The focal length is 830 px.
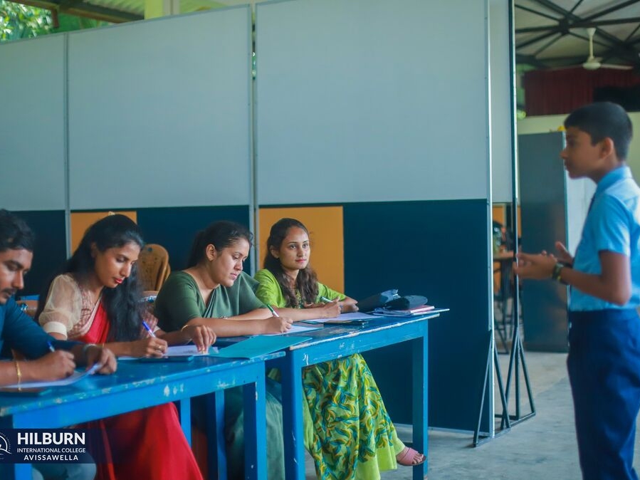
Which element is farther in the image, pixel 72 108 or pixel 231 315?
pixel 72 108

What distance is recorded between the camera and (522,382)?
19.2ft

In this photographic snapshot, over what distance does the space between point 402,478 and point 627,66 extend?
12.0 metres

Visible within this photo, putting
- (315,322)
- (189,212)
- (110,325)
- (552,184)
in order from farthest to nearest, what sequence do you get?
1. (552,184)
2. (189,212)
3. (315,322)
4. (110,325)

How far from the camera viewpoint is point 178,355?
251 cm

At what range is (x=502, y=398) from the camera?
4.35m

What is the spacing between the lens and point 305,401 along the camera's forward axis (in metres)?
3.30

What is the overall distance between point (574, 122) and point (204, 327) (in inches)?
50.9

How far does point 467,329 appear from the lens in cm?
428

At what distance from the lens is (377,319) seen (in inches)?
134

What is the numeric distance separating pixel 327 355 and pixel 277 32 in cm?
239

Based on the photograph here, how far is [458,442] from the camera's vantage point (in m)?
4.22

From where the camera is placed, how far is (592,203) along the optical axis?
7.64 ft

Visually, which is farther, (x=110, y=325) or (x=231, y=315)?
(x=231, y=315)

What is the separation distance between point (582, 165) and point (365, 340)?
115cm

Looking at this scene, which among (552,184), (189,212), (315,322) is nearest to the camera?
(315,322)

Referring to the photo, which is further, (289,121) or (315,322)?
(289,121)

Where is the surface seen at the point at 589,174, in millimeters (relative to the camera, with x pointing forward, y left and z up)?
(2365, -773, 187)

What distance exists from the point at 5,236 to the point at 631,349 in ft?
5.54

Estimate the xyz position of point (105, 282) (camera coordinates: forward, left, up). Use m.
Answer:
(2.76, 0.72, -0.14)

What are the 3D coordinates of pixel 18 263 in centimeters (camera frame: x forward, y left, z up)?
(221, 80, -6)

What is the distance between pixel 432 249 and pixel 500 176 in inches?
21.2

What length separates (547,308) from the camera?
7.05 meters
